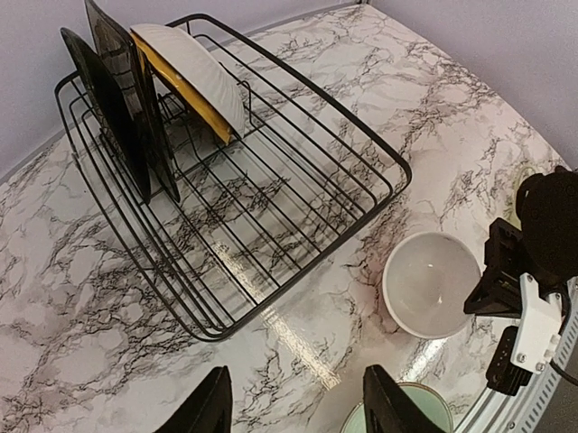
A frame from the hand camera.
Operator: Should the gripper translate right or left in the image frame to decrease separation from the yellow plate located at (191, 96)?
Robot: left
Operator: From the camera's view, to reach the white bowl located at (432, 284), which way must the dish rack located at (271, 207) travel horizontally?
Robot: right
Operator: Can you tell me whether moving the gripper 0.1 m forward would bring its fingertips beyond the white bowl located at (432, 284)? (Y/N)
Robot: N
